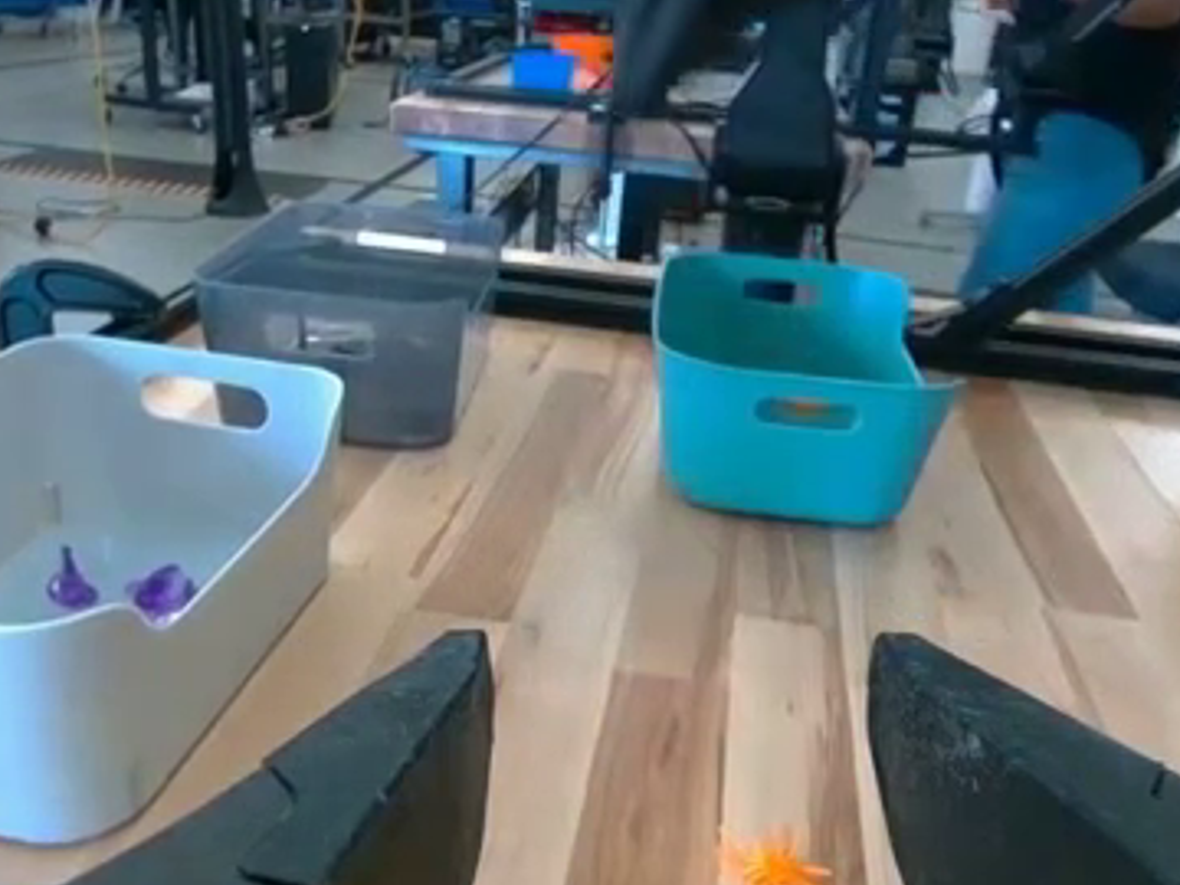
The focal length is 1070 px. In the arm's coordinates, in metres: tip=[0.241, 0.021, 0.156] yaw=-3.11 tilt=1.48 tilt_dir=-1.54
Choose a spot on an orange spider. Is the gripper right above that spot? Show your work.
Orange spider: pixel (778, 876)
Going straight down, the gripper lands: below the picture
Error right in the picture ≈ 0.055 m
Error up in the picture ≈ 0.149 m
Picture right, in the arm's axes = (cos(yaw), sin(yaw)) = (cos(-3.11), sin(-3.11)) = (-1.000, -0.032)
Picture up, in the arm's axes = (-sin(yaw), cos(yaw)) = (0.032, -1.000)
Move = error right × picture right + error up × picture up = 0.055 × (-1.000, -0.032) + 0.149 × (0.032, -1.000) = (-0.050, -0.151) m
New position = tip + move = (0.241, 0.021) + (-0.050, -0.151) = (0.191, -0.130) m
Distance to move = √((-0.050)² + (-0.151)²) = 0.159 m
Lined up (within 0.02 m)? 0.159 ≥ 0.02, so no
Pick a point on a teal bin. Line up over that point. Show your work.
Teal bin: pixel (801, 408)
Going straight down, the gripper lands: below the picture
Error right in the picture ≈ 0.092 m
Error up in the picture ≈ 0.382 m
Picture right, in the arm's axes = (cos(yaw), sin(yaw)) = (cos(-3.11), sin(-3.11)) = (-1.000, -0.032)
Picture up, in the arm's axes = (-sin(yaw), cos(yaw)) = (0.032, -1.000)
Move = error right × picture right + error up × picture up = 0.092 × (-1.000, -0.032) + 0.382 × (0.032, -1.000) = (-0.080, -0.385) m
New position = tip + move = (0.241, 0.021) + (-0.080, -0.385) = (0.161, -0.364) m
Distance to move = √((-0.080)² + (-0.385)²) = 0.393 m
Lined up to begin with (within 0.02 m)? 0.393 ≥ 0.02, so no
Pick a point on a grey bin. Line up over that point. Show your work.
Grey bin: pixel (306, 299)
Going straight down, the gripper lands: below the picture
Error right in the picture ≈ -0.148 m
Error up in the picture ≈ 0.417 m
Picture right, in the arm's axes = (cos(yaw), sin(yaw)) = (cos(-3.11), sin(-3.11)) = (-1.000, -0.032)
Picture up, in the arm's axes = (-sin(yaw), cos(yaw)) = (0.032, -1.000)
Move = error right × picture right + error up × picture up = -0.148 × (-1.000, -0.032) + 0.417 × (0.032, -1.000) = (0.161, -0.412) m
New position = tip + move = (0.241, 0.021) + (0.161, -0.412) = (0.402, -0.391) m
Distance to move = √(0.161² + (-0.412)²) = 0.442 m
Lined up to begin with (within 0.02 m)? 0.442 ≥ 0.02, so no
